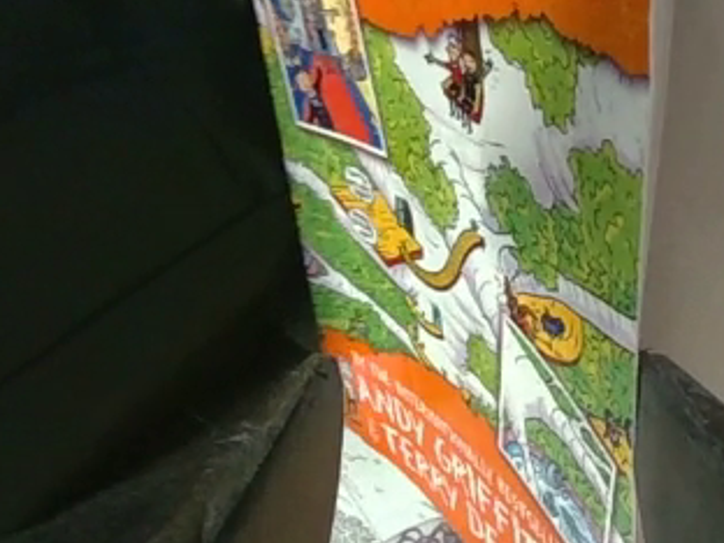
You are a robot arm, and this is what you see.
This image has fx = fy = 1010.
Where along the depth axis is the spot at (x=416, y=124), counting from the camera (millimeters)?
167 millimeters.
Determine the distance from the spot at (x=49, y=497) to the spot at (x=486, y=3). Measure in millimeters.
approx 144 millimeters
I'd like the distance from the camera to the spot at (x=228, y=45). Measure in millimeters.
259 millimeters, roughly.
